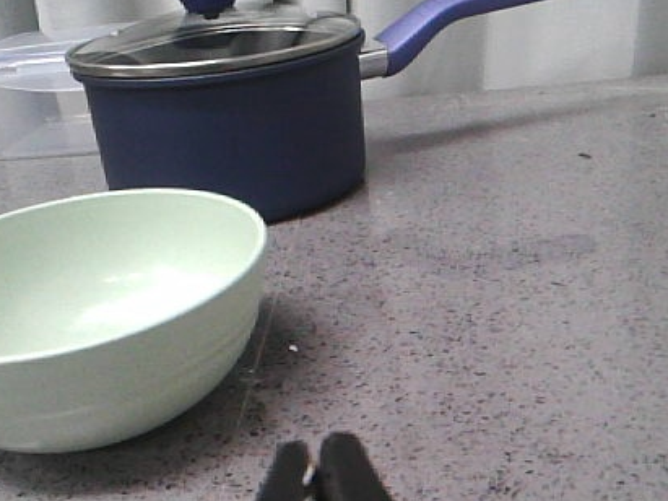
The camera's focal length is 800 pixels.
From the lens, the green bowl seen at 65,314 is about 0.330 metres away.
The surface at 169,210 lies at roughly 0.331 metres from the camera.
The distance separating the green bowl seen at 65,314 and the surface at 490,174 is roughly 0.263 metres.
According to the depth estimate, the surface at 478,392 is 0.276 metres from the camera.
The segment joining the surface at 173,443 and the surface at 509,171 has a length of 0.291 metres.
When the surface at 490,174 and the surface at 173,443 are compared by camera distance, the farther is the surface at 490,174.
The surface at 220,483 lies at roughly 0.244 metres from the camera.
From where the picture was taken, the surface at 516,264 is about 0.366 metres away.
